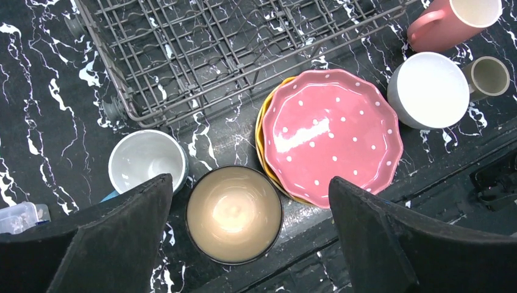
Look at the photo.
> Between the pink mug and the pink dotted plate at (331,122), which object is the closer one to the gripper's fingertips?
the pink dotted plate
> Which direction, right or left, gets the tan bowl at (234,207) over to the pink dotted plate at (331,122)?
right
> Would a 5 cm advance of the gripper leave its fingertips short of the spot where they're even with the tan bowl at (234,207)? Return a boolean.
true
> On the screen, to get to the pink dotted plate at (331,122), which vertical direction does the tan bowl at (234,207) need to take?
up
